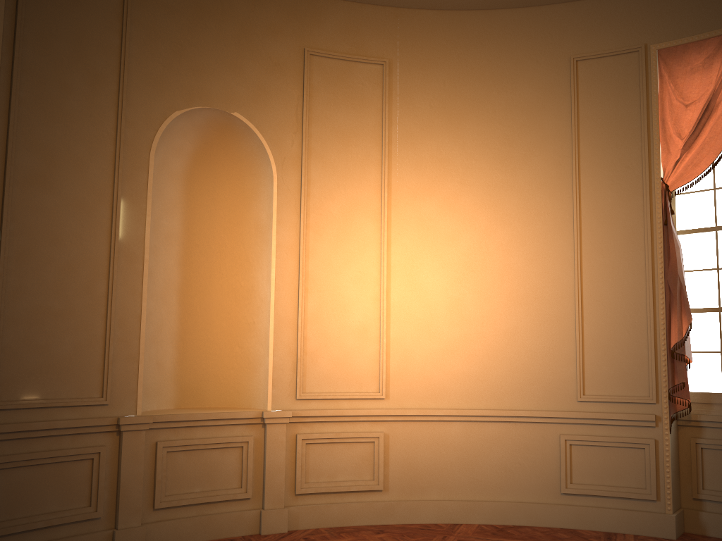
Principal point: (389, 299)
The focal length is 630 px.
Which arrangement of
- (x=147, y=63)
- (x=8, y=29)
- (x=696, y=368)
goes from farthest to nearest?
(x=696, y=368) → (x=147, y=63) → (x=8, y=29)

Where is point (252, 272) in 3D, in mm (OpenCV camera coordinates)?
(-1092, -210, 4979)

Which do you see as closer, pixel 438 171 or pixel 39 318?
pixel 39 318

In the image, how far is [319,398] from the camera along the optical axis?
15.9ft

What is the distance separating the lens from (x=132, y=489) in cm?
409

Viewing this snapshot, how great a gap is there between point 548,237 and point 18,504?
4101 mm

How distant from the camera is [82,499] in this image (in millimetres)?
3918

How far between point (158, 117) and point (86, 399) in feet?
6.54

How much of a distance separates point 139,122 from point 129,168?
344mm

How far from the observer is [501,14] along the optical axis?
5.32 meters

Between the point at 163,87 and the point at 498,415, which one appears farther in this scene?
the point at 498,415

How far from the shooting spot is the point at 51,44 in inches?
155

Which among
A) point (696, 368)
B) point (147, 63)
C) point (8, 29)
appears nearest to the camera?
point (8, 29)

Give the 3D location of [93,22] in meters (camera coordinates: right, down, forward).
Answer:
(-1.97, -1.84, 4.15)

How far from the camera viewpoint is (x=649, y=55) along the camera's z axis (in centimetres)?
494

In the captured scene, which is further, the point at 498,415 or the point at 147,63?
the point at 498,415

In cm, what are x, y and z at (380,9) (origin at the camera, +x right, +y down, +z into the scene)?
(-8, -245, 529)

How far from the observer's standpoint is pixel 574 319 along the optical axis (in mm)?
4953

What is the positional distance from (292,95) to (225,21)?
28.6 inches

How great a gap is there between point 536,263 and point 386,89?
6.25ft

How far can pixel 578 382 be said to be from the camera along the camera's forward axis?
4878mm

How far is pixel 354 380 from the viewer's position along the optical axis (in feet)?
16.2

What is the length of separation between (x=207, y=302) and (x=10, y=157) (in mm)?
1748
